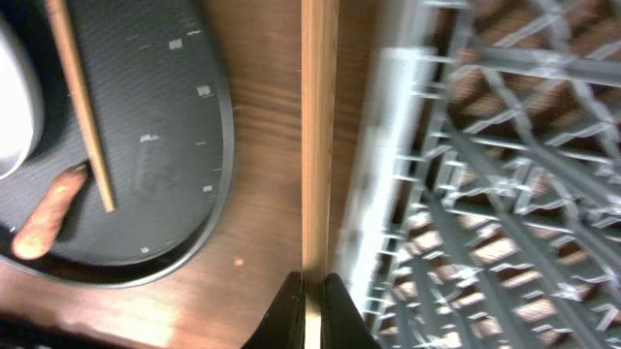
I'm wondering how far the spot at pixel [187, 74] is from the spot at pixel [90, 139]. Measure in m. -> 0.115 m
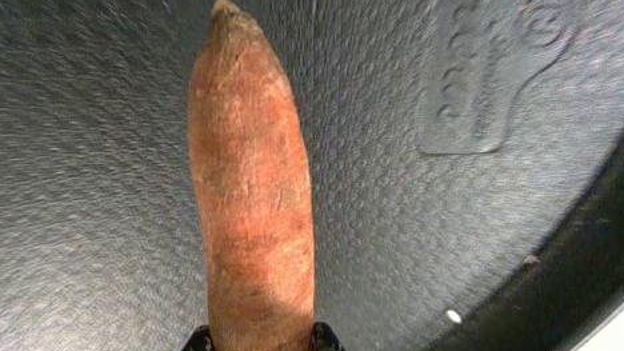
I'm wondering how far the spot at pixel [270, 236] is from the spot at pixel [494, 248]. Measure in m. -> 0.096 m
